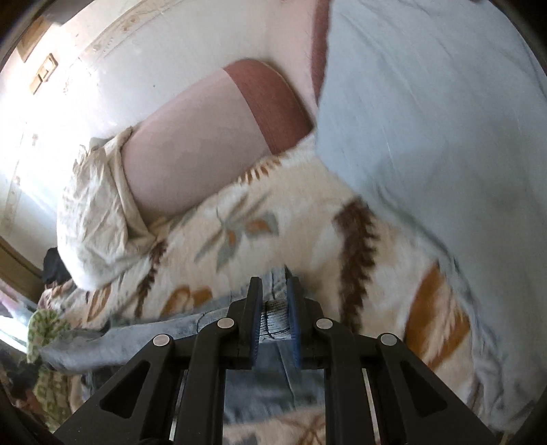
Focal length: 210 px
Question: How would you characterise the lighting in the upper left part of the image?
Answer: Bright, with glare on the wall

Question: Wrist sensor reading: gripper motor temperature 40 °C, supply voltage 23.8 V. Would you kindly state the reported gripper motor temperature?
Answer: The reported gripper motor temperature is 40 °C.

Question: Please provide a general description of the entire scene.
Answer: A black gripper is handling grey-blue fabric above a surface covered with a cream sheet bearing a brown and grey leaf pattern. Pink cushions with maroon ends rest towards the back, and a pale blue quilted cover lies on the right. A cream cloth item is bunched up on the left, near a white wall.

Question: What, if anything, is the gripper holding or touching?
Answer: A grey-blue piece of fabric

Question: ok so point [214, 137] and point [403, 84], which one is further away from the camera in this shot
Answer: point [214, 137]

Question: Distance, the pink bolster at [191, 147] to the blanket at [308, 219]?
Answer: 288 mm

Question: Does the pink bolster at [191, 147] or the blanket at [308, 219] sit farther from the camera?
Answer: the pink bolster

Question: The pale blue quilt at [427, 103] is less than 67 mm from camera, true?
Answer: nope

